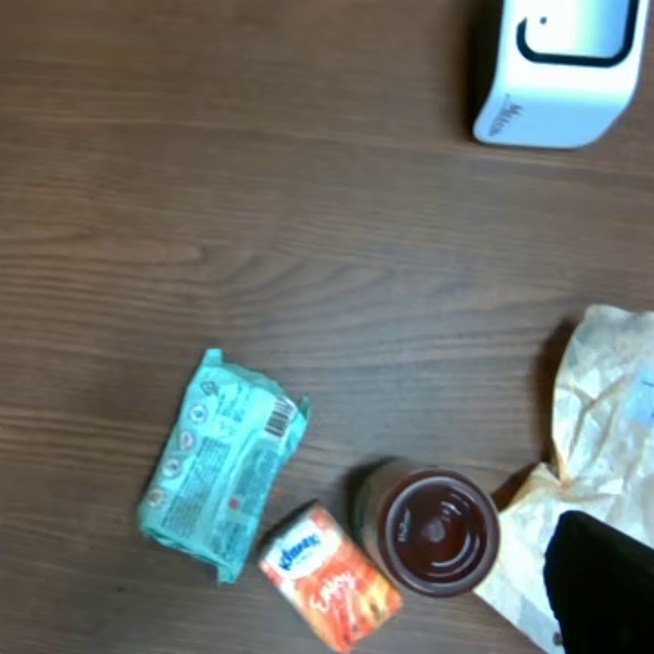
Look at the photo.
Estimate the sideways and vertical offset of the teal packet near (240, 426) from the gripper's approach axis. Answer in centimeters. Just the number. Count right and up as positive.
(-1.5, -14.3)
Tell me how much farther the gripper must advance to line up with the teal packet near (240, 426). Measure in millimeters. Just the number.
232
